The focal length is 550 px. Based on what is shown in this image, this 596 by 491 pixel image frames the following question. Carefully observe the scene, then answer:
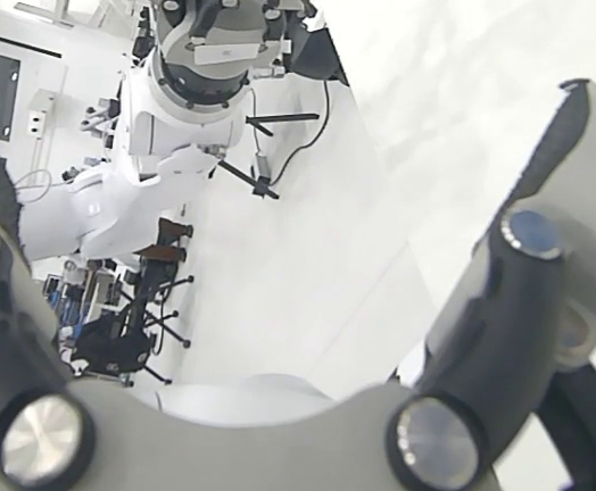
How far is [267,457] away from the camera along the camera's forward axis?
67mm

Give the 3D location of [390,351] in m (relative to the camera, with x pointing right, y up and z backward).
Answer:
(0.287, -0.280, -1.745)

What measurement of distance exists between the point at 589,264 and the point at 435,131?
279 mm

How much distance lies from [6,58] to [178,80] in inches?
218.10

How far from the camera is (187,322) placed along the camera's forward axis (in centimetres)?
430.9

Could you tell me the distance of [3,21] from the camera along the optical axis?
4.527 meters

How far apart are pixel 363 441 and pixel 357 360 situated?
188.7 cm

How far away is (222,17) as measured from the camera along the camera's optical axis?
257 mm

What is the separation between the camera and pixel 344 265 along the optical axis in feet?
6.794

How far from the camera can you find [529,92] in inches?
10.73

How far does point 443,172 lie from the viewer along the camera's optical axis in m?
0.334

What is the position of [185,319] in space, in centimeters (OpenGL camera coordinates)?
(-87.1, -51.2, -439.3)

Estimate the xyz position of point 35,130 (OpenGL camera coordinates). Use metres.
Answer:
(-2.730, 1.225, -5.119)

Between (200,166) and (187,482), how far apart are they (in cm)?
38.8

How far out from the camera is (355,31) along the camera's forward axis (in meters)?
0.488

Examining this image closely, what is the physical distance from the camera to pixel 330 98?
2.380m

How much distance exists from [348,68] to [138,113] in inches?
8.73
